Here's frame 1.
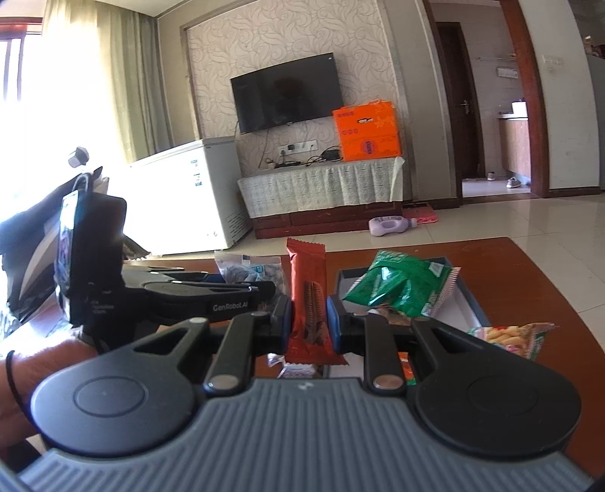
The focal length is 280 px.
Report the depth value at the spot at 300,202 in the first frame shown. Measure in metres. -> The spot at 300,202 in the first frame shown appears at a camera distance of 2.12 m.
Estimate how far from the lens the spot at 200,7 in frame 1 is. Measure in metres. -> The spot at 200,7 in frame 1 appears at a camera distance of 2.05 m.
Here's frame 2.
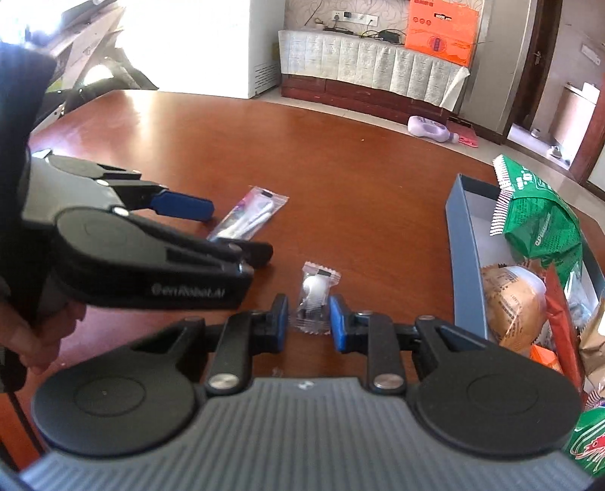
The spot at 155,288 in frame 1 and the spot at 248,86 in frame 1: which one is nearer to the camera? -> Of the spot at 155,288 in frame 1 and the spot at 248,86 in frame 1, the one in front from the camera's view is the spot at 155,288 in frame 1.
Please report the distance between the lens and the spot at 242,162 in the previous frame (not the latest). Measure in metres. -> The camera is separated from the spot at 242,162 in the previous frame (not the latest) by 2.57 m.
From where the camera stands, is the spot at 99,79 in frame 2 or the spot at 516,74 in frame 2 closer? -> When the spot at 99,79 in frame 2 and the spot at 516,74 in frame 2 are compared by distance to the camera, the closer is the spot at 99,79 in frame 2.
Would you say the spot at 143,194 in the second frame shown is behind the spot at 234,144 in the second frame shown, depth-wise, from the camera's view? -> no
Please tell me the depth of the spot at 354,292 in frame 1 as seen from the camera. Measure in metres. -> The camera's distance to the spot at 354,292 in frame 1 comes out to 0.35 m.
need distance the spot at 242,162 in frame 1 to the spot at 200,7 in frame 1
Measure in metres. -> The Euclidean distance from the spot at 242,162 in frame 1 to the spot at 200,7 in frame 1 measures 1.87 m.
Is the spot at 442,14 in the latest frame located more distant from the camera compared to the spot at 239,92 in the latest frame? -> no
